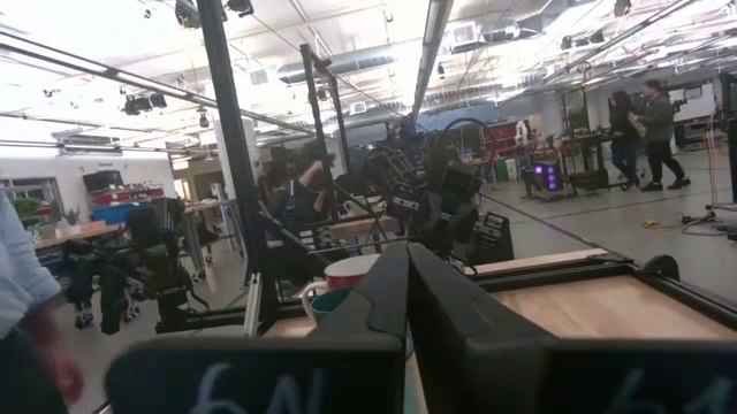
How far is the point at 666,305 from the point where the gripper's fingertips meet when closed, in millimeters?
655

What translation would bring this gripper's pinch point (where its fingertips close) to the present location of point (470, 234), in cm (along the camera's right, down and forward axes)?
(14.8, 2.5, 46.2)

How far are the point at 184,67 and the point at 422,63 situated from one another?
9.408 feet

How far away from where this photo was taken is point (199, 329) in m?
0.853

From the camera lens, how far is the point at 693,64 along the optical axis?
4.778 metres

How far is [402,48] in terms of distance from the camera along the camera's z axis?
4.851 metres

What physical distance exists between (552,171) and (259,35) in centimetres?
412.2

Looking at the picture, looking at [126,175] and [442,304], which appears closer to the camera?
[442,304]

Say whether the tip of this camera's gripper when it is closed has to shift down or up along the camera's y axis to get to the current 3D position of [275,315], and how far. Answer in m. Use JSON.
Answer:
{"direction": "down", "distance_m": 0.208}

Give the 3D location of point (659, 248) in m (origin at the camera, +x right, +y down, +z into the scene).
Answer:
(2.494, 0.371, 3.158)

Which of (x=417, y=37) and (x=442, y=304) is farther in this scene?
(x=417, y=37)

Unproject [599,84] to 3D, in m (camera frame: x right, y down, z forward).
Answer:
(3.175, -1.654, 5.063)

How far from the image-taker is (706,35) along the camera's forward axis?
15.294 ft

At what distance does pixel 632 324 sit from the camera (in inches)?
20.88

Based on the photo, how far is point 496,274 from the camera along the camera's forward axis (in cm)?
79.8

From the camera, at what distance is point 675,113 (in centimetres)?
471.2

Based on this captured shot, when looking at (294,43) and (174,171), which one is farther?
(174,171)

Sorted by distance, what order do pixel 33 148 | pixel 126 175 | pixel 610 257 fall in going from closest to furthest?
pixel 610 257, pixel 33 148, pixel 126 175

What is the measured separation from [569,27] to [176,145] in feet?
17.625

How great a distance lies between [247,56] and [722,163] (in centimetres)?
555.5

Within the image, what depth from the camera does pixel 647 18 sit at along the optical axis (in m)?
4.765

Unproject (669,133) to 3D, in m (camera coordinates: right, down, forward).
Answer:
(3.794, -0.897, 4.639)

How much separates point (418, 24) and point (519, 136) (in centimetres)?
202.3

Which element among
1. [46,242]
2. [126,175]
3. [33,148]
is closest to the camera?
[46,242]

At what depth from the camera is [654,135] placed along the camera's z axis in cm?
470.3

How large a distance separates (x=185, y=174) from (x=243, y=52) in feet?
5.671

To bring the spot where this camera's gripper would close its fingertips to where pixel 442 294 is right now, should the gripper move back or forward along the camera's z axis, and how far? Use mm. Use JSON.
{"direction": "back", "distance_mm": 35}
